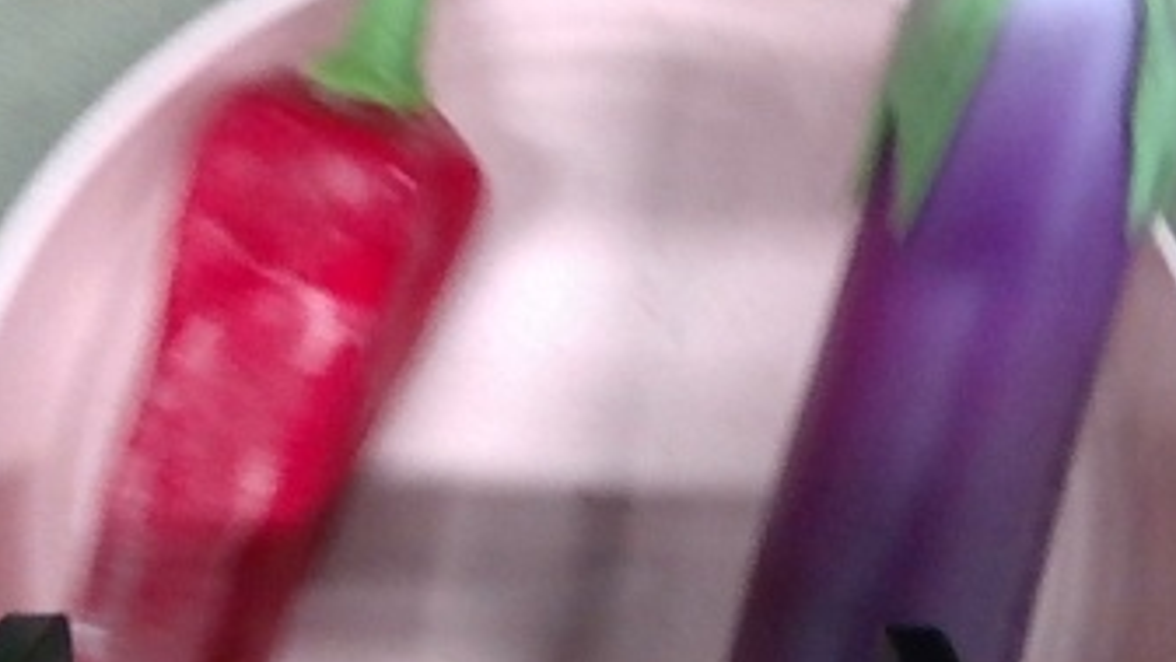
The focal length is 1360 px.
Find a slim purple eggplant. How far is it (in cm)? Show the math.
Position in the image: (1044, 71)
Edges: (830, 312), (1089, 384)
Apparent size = √((1089 - 830)² + (384 - 312)²) = 269 px
Real size ≈ 2.9 cm
Depth = focal length × real size / apparent size = 1360 × 2.9 / 269 = 14.7 cm
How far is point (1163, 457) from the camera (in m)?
0.209
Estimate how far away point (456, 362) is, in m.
0.222
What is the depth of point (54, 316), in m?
0.202
